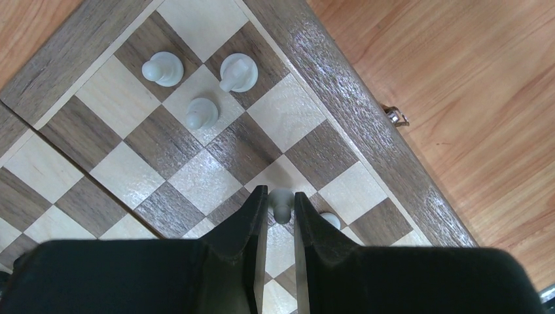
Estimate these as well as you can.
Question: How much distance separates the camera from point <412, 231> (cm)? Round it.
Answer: Roughly 18 cm from the viewpoint.

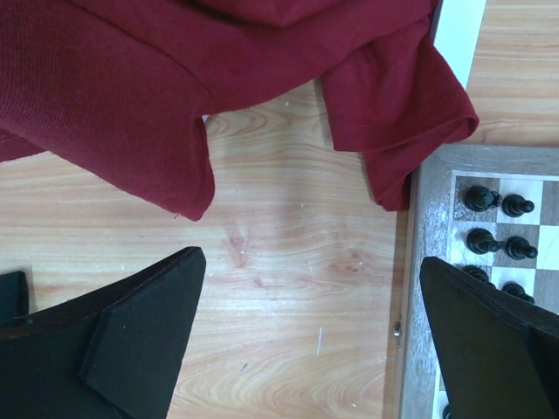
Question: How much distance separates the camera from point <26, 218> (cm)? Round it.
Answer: Roughly 32 cm from the viewpoint.

